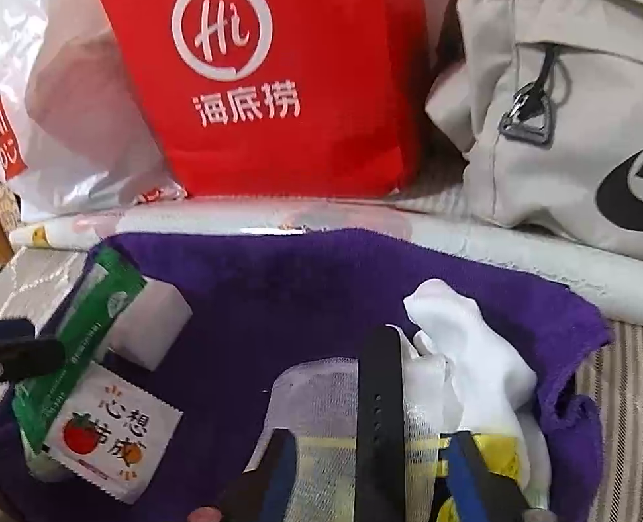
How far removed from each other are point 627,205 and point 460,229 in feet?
0.334

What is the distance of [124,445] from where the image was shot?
187mm

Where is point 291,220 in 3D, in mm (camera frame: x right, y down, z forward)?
(-19, -26, 258)

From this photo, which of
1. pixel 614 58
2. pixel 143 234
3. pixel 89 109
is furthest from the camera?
pixel 89 109

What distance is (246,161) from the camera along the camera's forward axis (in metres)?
0.333

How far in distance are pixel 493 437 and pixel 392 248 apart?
4.44 inches

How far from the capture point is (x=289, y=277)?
24.4cm

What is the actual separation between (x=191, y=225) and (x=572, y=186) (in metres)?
0.251

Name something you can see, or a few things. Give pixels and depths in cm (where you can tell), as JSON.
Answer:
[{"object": "crumpled white sock", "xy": [484, 363], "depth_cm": 13.4}, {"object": "yellow band", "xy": [327, 442]}, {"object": "black perforated rubber strap", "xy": [381, 449], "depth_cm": 14.4}]

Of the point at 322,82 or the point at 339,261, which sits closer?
the point at 339,261

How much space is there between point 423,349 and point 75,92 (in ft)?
1.226

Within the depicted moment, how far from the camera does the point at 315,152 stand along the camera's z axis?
30.3cm

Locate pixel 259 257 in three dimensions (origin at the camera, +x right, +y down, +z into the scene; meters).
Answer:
(-0.038, -0.003, 0.251)

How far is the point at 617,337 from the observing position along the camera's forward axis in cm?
19.1

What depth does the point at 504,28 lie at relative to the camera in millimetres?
203

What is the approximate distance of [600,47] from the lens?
0.546 feet

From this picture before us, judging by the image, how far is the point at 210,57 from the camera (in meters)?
0.272

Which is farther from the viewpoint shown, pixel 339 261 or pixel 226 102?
pixel 226 102
